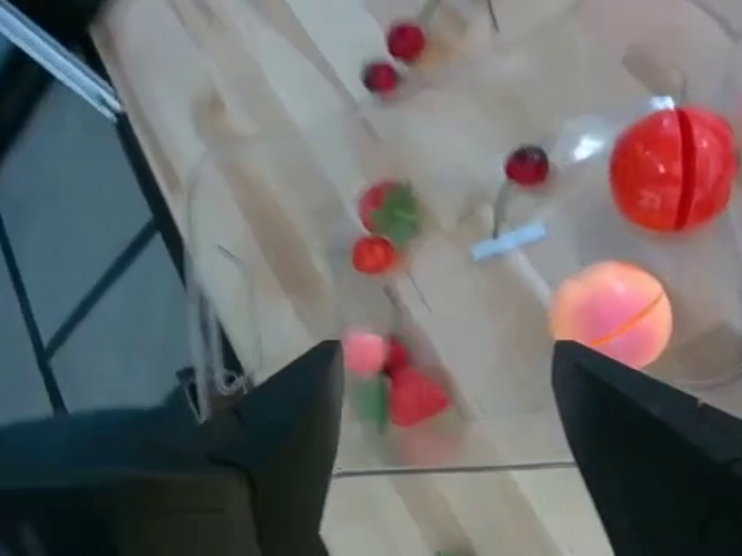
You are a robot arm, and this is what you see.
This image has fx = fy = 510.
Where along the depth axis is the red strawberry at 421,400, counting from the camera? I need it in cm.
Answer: Depth: 27.8 centimeters.
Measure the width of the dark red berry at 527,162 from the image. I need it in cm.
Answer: About 2.2 centimeters across.
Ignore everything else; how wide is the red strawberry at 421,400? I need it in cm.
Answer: I'd estimate 2.8 centimeters.
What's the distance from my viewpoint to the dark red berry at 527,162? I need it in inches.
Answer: Roughly 10.3 inches from the viewpoint.
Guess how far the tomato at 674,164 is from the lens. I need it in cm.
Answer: Estimated at 20.3 centimeters.
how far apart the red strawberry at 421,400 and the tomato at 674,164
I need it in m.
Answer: ~0.170 meters
